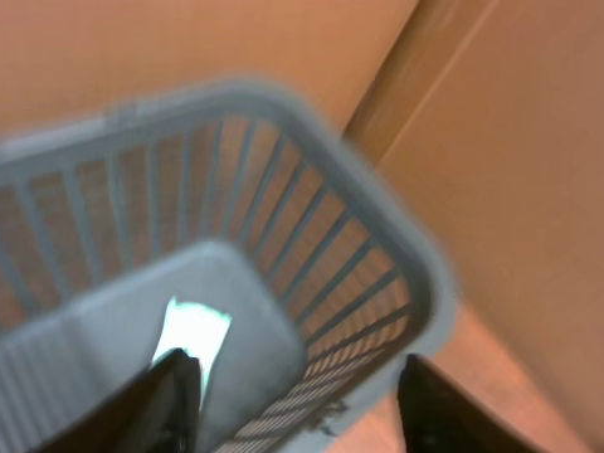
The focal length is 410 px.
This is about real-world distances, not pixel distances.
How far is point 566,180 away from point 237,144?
413mm

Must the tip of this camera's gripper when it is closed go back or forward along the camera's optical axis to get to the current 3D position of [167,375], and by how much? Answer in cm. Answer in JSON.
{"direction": "back", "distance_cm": 1.8}

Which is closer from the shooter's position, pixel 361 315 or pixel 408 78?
pixel 361 315

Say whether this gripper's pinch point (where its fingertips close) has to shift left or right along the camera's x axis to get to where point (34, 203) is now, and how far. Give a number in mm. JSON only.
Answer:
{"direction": "left", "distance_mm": 219}

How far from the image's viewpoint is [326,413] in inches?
10.07

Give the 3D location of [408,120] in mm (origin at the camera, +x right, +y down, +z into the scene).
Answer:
(175, -175, 676)

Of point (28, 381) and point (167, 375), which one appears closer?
point (167, 375)

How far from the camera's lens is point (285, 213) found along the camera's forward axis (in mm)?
452

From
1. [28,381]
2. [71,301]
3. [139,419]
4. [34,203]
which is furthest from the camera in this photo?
[71,301]

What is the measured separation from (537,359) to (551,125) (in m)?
0.366

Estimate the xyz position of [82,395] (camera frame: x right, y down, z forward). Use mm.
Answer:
(-233, 180, 426)

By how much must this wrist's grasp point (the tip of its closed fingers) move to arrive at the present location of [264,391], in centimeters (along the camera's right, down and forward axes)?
(-4.2, 16.1, 38.4)

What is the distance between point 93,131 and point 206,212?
0.682 ft

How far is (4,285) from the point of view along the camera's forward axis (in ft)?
1.244

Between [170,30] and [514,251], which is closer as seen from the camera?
[170,30]

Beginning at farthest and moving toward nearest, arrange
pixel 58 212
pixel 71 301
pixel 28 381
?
pixel 71 301 → pixel 28 381 → pixel 58 212

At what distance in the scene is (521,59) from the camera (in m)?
0.510

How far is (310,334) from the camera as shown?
1.654 feet

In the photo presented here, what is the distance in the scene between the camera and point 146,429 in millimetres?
63

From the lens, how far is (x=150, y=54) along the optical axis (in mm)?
394

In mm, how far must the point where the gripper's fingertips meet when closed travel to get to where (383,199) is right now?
274

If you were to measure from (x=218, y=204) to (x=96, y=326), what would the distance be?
0.657 feet

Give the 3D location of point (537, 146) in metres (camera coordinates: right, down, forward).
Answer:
(0.305, -0.104, 0.530)

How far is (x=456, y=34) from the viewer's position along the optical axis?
1.842 ft

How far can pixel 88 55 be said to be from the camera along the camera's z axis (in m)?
0.358

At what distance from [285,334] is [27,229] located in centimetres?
31.1

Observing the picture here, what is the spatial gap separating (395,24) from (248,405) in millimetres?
558
